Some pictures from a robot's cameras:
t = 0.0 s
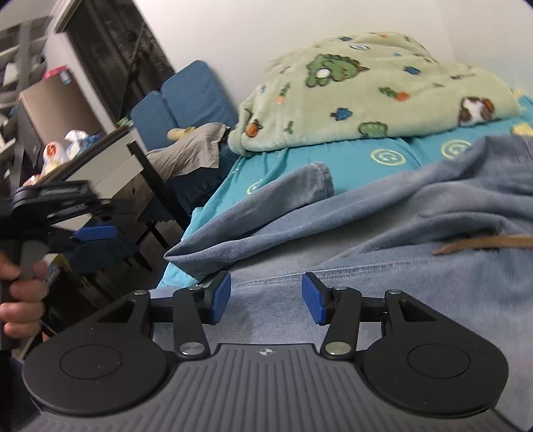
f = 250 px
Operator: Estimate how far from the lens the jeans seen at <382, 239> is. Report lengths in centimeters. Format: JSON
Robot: {"result_cm": 24.9}
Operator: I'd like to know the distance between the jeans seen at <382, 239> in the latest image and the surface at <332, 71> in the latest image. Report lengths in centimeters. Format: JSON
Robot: {"result_cm": 58.6}
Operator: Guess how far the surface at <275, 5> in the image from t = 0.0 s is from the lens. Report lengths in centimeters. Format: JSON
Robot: {"result_cm": 87.3}
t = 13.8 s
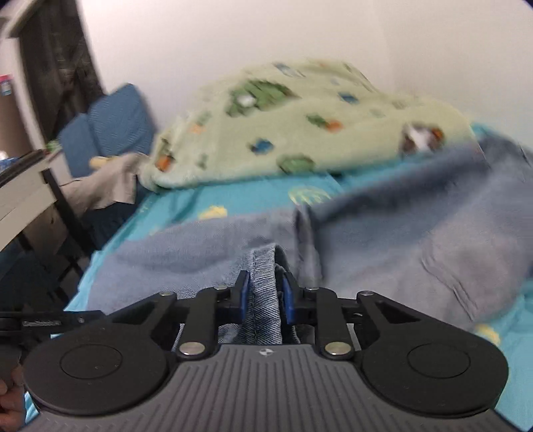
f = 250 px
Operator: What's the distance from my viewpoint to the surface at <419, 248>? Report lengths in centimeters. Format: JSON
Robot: {"result_cm": 17.2}
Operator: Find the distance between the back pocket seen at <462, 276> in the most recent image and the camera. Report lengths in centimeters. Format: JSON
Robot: {"result_cm": 13.5}
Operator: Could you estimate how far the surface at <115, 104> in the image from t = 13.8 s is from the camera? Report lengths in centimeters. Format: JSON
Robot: {"result_cm": 100.2}
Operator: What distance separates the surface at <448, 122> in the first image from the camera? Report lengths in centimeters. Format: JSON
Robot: {"result_cm": 39.8}
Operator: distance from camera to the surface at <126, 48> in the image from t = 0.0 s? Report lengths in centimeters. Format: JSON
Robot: {"result_cm": 123.8}
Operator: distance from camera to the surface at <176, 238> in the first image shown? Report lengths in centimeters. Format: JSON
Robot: {"result_cm": 154.2}
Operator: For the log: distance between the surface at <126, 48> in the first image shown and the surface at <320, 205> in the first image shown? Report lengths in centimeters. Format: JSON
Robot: {"result_cm": 183.8}
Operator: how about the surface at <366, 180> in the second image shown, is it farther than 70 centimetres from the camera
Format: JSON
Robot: {"result": false}
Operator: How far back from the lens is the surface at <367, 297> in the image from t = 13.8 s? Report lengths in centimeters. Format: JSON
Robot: {"result_cm": 8.5}
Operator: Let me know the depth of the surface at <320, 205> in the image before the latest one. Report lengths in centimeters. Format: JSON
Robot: {"result_cm": 32.6}
